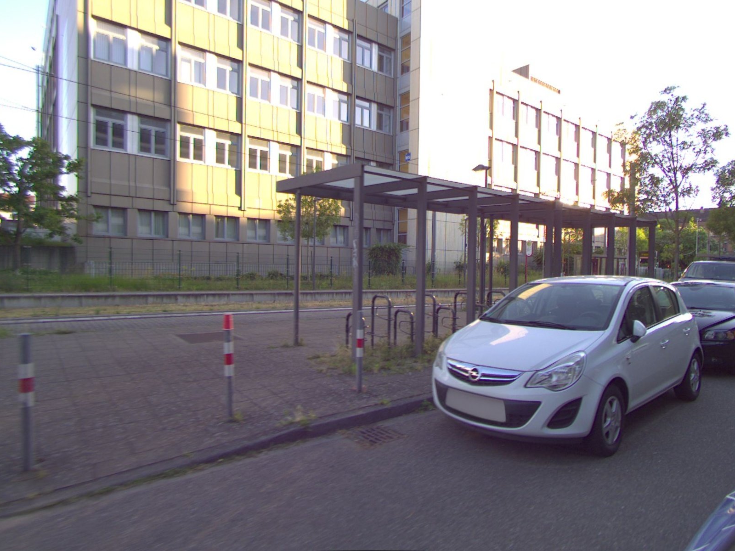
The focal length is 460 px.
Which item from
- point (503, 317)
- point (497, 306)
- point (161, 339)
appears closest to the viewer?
point (503, 317)

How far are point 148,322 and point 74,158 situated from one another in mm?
17144

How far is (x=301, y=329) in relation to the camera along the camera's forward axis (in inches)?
346

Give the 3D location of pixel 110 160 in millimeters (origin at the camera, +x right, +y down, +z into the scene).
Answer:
(-14279, -6140, 25537)

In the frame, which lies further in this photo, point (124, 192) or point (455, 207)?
point (124, 192)

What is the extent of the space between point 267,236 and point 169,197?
265 inches

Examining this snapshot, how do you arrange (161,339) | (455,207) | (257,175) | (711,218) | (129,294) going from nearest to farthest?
(161,339)
(455,207)
(129,294)
(711,218)
(257,175)

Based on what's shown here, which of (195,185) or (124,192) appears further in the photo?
(195,185)

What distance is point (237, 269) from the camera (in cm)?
2606

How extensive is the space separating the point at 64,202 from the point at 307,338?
69.6 feet

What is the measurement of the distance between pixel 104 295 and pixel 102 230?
38.8ft

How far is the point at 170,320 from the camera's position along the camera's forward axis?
9.18 metres

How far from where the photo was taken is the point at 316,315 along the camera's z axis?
10950 mm

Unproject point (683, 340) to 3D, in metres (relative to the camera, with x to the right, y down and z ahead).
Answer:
(3.47, 0.69, 4.96)

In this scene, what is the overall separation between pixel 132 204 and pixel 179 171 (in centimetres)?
336

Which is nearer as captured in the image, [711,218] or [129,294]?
[129,294]

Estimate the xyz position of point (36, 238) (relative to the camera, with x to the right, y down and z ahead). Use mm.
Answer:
(-17672, -1907, 24638)

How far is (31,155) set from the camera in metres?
21.7

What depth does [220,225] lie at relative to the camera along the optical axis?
2978cm

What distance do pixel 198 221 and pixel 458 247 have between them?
2097cm

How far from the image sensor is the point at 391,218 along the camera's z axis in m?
37.9

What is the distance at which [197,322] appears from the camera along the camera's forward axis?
9187 mm

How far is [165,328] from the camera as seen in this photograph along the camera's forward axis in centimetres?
835
